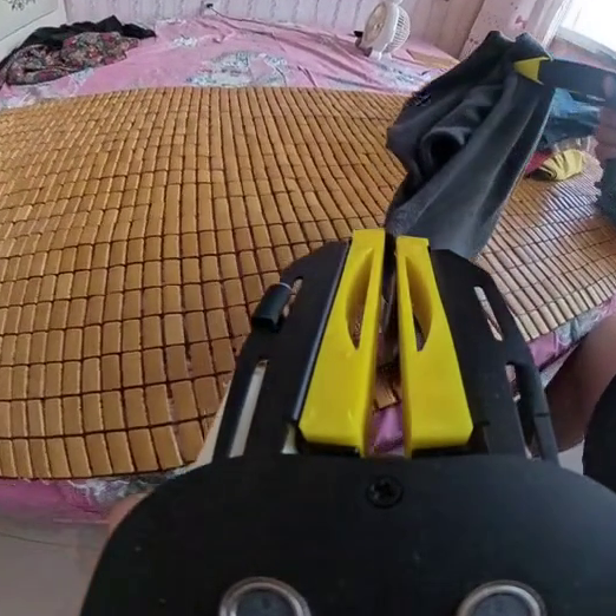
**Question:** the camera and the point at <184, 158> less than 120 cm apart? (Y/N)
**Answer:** Y

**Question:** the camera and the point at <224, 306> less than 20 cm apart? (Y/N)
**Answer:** N

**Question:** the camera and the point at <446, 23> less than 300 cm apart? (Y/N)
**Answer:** Y

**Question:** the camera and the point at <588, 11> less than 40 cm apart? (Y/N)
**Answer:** N

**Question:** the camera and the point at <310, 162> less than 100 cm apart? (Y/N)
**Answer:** Y

